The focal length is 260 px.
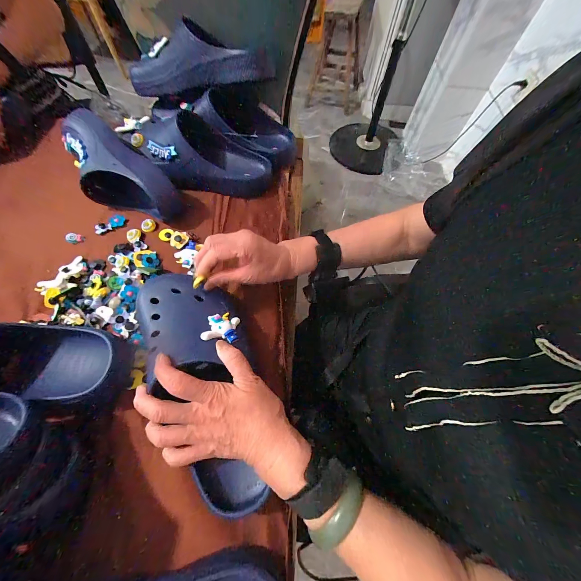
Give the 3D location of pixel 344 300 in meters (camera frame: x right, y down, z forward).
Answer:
(0.081, 0.016, 0.392)

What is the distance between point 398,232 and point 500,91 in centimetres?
117.9

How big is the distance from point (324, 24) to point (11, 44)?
4.383 feet

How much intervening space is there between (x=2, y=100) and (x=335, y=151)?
4.066 ft

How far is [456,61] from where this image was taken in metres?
1.146

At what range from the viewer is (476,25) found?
3.416 ft

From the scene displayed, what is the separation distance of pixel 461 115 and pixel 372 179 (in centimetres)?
46.5

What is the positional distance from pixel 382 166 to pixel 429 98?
0.422 meters

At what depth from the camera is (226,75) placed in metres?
0.444

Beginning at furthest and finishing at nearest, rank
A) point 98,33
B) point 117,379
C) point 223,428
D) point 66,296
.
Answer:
point 98,33
point 66,296
point 117,379
point 223,428

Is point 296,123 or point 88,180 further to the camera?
point 296,123

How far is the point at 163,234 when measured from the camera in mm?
442

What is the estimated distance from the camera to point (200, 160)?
0.461 m

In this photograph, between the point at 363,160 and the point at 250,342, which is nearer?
the point at 250,342

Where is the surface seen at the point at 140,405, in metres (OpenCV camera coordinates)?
(-0.144, 0.111, 0.250)

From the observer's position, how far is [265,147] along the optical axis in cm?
50.2

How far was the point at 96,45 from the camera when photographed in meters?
1.198

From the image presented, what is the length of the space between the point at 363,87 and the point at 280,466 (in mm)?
1988

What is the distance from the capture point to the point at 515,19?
958 mm

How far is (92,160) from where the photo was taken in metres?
0.402

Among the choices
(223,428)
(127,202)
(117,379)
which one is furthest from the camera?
(127,202)

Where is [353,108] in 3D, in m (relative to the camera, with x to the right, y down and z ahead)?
(0.371, -1.073, 1.533)

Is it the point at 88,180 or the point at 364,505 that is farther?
the point at 88,180
